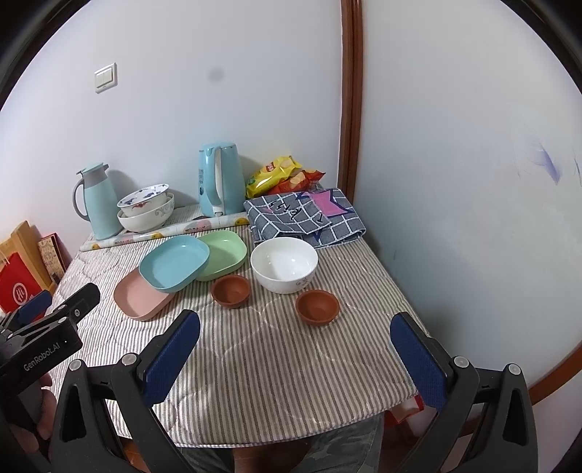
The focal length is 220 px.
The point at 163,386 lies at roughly 65 millimetres from the camera.
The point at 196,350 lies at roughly 304 millimetres from the camera.
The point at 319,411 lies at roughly 241 millimetres from the camera.
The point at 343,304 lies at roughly 387 millimetres from the camera.
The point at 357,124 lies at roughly 638 millimetres from the camera.
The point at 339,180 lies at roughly 791 millimetres from the camera.
